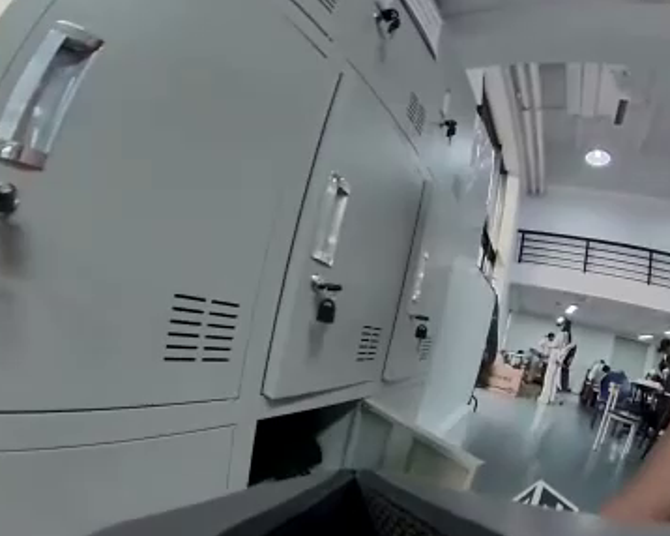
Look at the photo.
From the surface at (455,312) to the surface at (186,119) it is 799 mm.
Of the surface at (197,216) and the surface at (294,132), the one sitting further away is the surface at (294,132).
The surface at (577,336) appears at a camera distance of 4709 mm.
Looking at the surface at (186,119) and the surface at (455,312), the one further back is the surface at (455,312).
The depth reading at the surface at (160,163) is 210 mm.
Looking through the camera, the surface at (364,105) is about 402 mm away.
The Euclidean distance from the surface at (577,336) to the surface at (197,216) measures 7037 mm.
